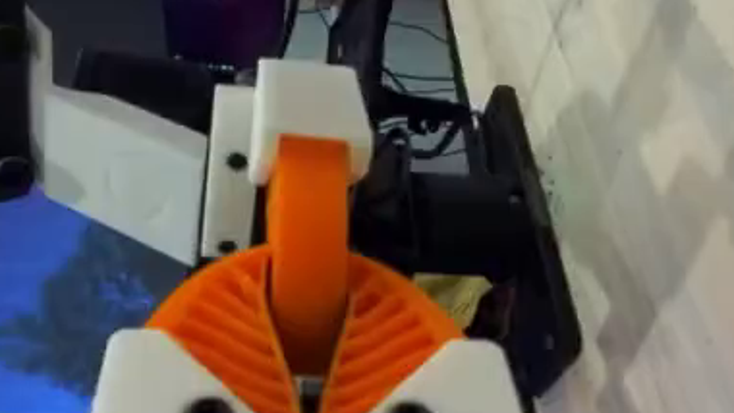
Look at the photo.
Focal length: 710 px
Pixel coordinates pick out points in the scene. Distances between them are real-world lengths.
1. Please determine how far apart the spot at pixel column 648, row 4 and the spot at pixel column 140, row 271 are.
217.3 centimetres.
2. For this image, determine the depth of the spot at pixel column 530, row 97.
46.3 centimetres.
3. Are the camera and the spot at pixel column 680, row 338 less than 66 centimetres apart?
Yes.
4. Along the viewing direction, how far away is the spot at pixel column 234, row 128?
25.1 centimetres.
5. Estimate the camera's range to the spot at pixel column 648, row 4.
34.1 centimetres.
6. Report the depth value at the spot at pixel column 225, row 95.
24.8 centimetres.
